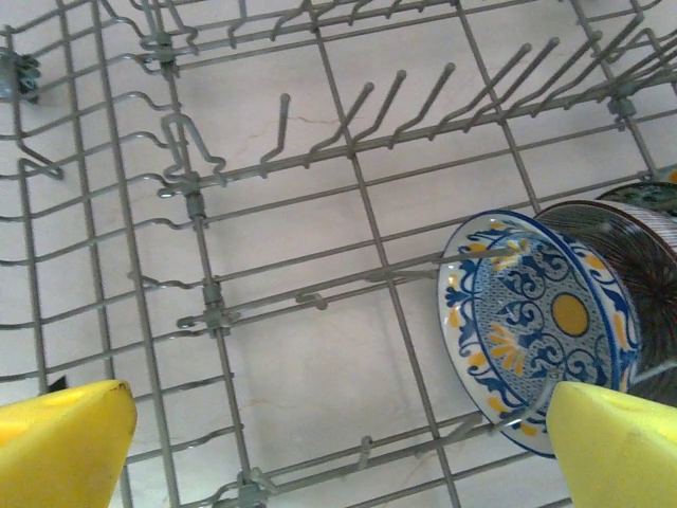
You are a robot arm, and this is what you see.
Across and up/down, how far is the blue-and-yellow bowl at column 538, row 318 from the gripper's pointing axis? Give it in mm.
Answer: right 117 mm, then down 72 mm
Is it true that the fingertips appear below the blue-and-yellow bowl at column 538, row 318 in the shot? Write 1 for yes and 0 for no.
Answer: 1
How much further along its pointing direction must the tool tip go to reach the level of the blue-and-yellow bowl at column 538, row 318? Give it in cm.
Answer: 13.4 cm
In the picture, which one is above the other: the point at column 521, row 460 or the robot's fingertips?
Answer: the robot's fingertips
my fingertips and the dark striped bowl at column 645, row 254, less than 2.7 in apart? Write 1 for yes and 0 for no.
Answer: 0
